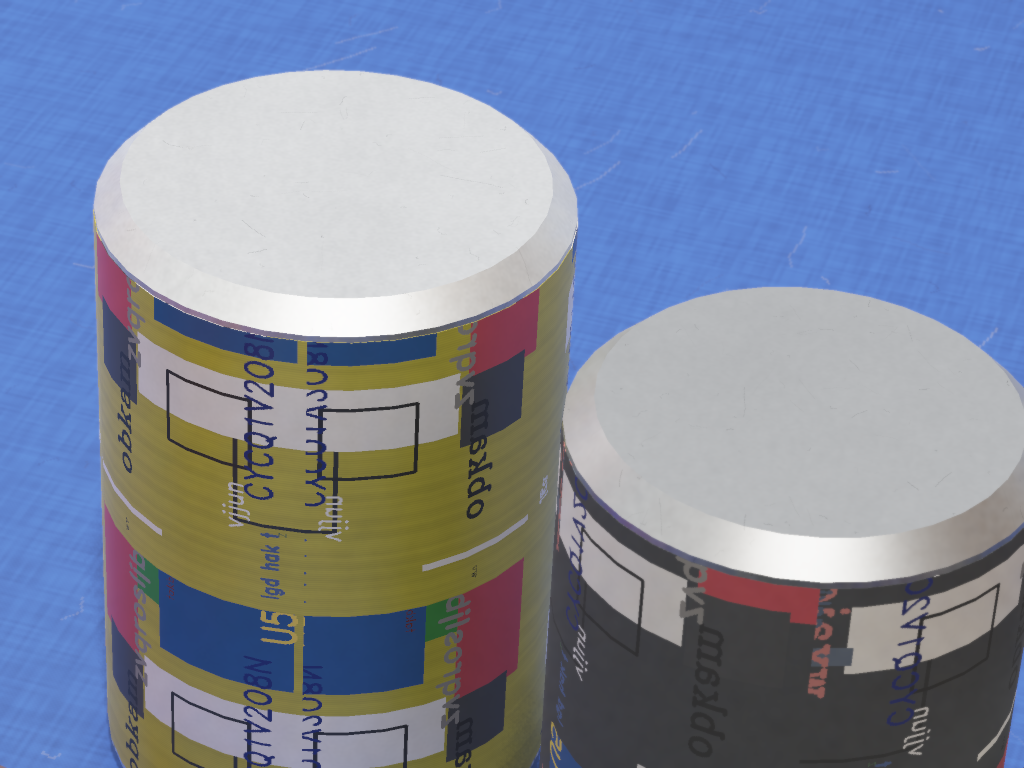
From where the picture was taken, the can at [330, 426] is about 51.3 centimetres away.
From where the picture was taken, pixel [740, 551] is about 44.4 centimetres away.
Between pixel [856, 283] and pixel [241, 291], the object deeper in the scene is pixel [856, 283].
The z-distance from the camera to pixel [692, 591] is 44.9 centimetres.
